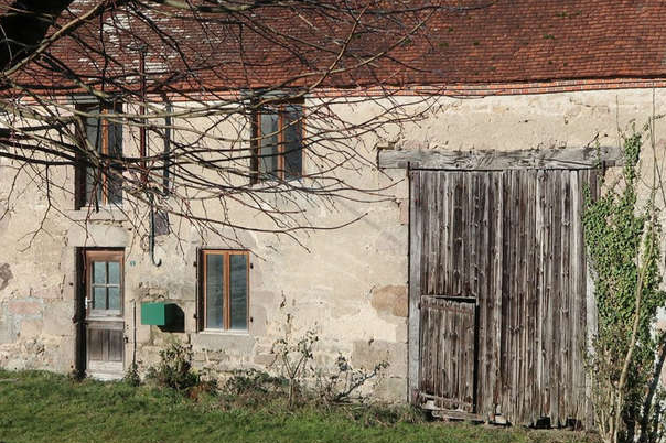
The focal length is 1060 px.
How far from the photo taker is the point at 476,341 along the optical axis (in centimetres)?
1358

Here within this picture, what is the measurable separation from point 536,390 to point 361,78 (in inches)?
179

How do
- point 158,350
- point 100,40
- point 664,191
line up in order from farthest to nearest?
point 158,350, point 664,191, point 100,40

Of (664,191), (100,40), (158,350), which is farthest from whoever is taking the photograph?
(158,350)

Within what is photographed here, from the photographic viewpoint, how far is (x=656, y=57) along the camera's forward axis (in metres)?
12.8

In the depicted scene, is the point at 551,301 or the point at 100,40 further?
the point at 551,301

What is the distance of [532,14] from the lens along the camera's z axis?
1419cm

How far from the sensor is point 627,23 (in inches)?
530

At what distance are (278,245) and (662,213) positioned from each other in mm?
5110

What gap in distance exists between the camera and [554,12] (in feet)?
46.2

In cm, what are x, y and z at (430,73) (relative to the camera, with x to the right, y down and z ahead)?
(124, -188, 1340)

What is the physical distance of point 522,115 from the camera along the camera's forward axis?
13.3m

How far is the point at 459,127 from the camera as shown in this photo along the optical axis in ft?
44.8

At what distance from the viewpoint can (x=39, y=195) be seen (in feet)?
51.1

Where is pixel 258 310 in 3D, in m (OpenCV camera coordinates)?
(-1.03, 1.23, 14.70)

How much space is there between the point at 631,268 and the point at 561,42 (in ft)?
9.99

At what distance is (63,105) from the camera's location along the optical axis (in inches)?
207

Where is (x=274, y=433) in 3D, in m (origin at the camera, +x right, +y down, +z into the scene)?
(-0.73, 2.63, 13.13)

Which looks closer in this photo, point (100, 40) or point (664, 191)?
point (100, 40)

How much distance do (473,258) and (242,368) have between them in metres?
3.62

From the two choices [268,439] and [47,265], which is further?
[47,265]

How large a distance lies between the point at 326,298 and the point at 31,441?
4211 millimetres

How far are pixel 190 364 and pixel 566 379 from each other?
5.25m
